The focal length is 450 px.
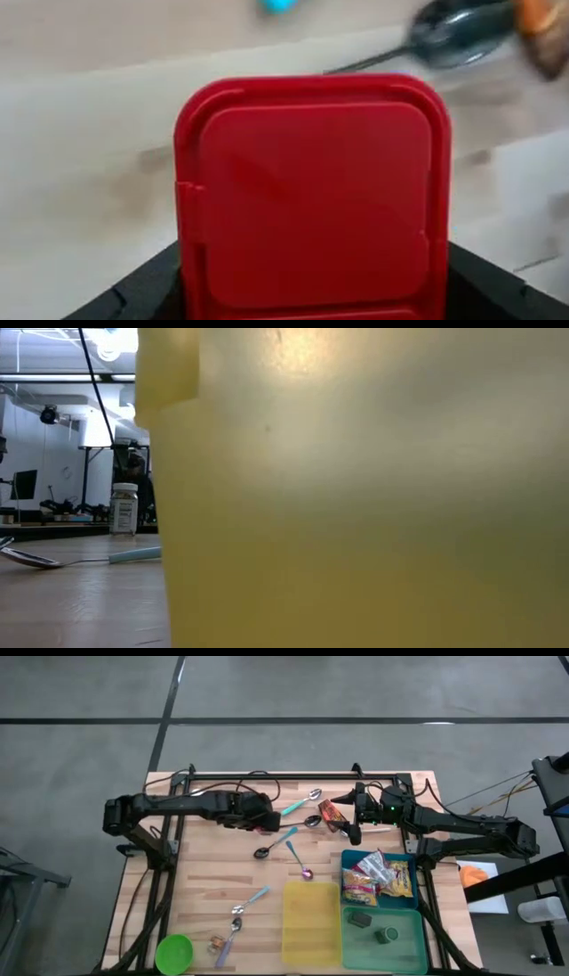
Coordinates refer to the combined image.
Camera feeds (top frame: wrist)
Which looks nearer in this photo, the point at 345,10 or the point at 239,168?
the point at 239,168

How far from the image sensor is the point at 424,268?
79mm

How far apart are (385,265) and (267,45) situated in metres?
0.197

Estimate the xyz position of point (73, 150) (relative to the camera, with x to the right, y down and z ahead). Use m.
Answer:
(-0.105, -0.005, 0.218)

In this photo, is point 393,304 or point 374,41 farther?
point 374,41

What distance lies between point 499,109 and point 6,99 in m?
0.295

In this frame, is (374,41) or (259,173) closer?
(259,173)

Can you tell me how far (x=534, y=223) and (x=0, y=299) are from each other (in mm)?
330

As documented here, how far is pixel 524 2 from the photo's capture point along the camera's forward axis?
0.979ft

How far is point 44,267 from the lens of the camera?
21.3 centimetres

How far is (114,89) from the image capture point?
22.5 cm

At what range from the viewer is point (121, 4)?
0.227m

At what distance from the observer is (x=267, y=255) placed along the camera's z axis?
7.5cm

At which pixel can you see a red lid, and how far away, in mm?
(313,242), 76 mm

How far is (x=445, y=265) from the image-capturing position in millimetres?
82

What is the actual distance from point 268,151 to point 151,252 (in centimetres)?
17.8

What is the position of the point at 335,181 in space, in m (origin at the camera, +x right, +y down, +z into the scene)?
(0.008, 0.003, 0.075)

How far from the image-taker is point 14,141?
20.9 cm
